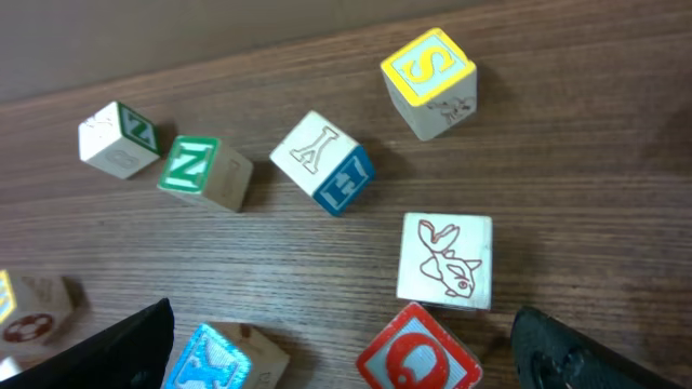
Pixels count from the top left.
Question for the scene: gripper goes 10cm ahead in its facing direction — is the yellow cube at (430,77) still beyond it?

Nope.

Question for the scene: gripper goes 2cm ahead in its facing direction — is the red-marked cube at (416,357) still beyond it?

Nope.

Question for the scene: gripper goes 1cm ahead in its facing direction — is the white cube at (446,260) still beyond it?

Yep.

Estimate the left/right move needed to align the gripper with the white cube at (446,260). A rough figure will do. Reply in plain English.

The arm's lateral step to align the jaws with the white cube at (446,260) is 3cm right.

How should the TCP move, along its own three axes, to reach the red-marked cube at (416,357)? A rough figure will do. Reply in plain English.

The fingertips will meet the red-marked cube at (416,357) after a gripper-frame move of 2cm right, 2cm down and 1cm forward.

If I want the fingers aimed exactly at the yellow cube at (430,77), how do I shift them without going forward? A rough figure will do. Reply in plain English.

Along its own axes, the gripper should go toward the yellow cube at (430,77) by 4cm right and 6cm up.

